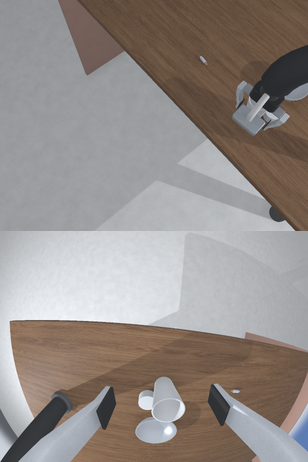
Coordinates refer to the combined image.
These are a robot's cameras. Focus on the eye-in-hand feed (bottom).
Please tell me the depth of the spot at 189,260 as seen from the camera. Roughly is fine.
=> Looks like 100 cm.
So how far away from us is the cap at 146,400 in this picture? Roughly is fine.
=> It's roughly 33 cm from the lens.
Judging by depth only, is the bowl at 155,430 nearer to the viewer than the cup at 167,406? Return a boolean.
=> false
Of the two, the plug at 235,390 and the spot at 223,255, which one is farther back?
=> Probably the spot at 223,255.
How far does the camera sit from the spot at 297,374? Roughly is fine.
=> Roughly 39 cm from the viewpoint.
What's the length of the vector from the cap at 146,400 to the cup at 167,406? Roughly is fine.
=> It's about 6 cm.
